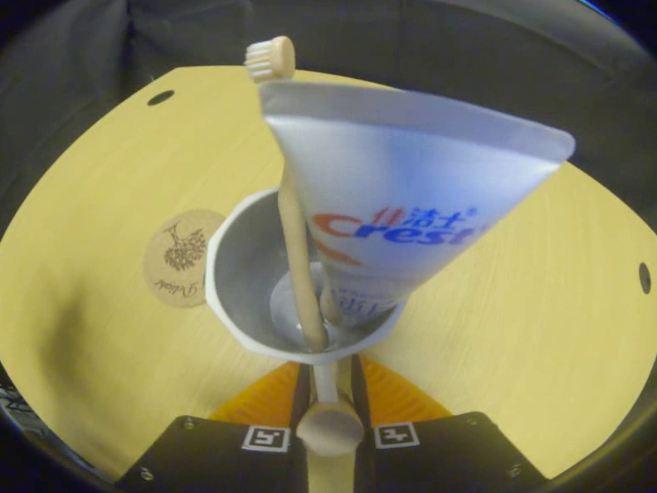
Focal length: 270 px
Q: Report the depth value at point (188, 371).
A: 155 mm
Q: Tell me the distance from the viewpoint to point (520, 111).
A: 290 mm
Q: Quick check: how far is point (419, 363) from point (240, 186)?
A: 220 mm
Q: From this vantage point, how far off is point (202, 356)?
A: 161 mm
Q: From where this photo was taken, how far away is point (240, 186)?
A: 237 mm
